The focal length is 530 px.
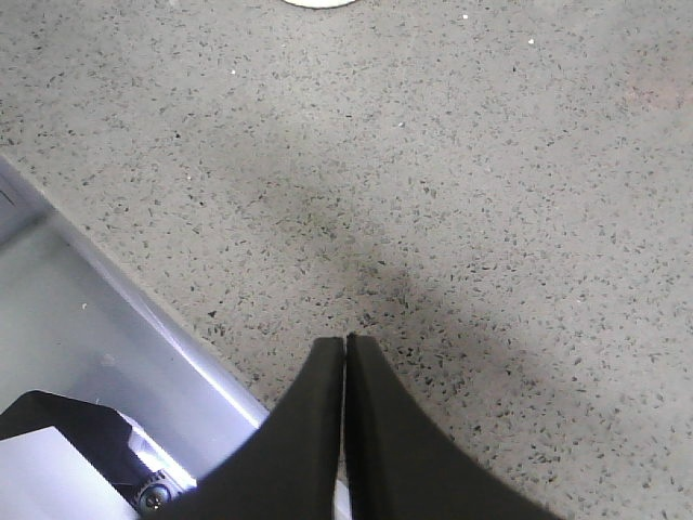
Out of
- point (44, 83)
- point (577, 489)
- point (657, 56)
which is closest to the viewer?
point (577, 489)

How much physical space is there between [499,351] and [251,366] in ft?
0.327

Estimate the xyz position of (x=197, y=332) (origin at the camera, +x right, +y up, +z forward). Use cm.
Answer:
(-5.8, -3.4, 21.3)

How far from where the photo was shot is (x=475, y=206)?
0.811ft

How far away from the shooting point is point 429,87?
27.8cm

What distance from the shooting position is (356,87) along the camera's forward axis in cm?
27.6

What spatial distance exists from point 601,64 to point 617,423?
19.1 centimetres

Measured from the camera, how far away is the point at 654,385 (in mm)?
214

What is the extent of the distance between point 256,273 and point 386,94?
0.386 feet

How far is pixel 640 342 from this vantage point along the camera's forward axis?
22.1 cm

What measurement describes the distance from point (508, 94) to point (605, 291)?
113mm

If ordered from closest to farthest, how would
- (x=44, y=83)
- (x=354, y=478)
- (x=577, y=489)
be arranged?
1. (x=354, y=478)
2. (x=577, y=489)
3. (x=44, y=83)

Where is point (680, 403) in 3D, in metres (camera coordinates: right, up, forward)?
(0.133, -0.061, 0.211)

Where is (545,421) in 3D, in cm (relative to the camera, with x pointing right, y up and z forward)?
(7.8, -6.7, 20.6)

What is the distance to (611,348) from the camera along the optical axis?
0.220m

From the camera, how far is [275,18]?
0.293 meters

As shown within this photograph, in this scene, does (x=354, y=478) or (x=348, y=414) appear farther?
(x=348, y=414)

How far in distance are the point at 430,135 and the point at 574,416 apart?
0.141m

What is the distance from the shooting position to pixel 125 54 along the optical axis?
0.276 metres

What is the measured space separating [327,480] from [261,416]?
0.154 m

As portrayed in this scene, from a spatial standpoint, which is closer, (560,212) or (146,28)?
(560,212)

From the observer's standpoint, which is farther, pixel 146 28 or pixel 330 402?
pixel 146 28

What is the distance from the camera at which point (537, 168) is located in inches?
10.18
